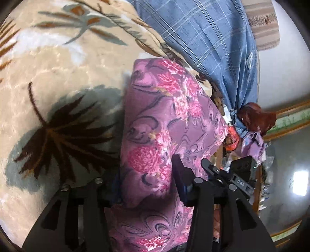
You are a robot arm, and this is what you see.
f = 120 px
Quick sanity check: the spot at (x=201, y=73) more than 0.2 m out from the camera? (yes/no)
Yes.
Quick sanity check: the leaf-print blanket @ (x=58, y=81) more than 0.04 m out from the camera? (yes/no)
Yes.
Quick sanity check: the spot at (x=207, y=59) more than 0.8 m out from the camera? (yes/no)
No.
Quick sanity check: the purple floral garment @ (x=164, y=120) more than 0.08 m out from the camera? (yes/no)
Yes.
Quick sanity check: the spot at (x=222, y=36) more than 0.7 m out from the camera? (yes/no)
No.
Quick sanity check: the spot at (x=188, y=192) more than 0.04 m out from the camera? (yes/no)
Yes.
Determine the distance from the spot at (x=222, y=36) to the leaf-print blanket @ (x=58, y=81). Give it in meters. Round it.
0.50
